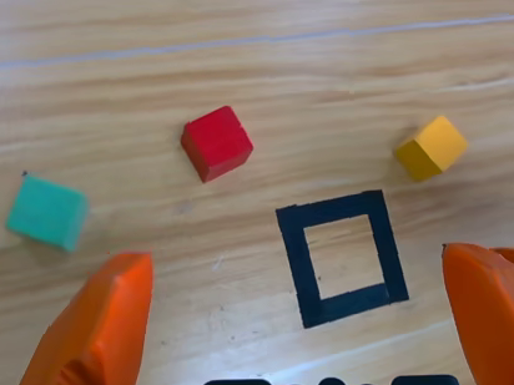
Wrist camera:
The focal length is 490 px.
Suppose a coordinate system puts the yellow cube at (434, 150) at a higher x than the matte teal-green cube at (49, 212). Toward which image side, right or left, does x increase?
right

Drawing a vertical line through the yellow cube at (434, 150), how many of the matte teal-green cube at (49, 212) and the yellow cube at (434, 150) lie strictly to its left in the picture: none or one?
one

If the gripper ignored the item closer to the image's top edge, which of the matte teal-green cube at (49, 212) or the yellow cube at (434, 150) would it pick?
the matte teal-green cube

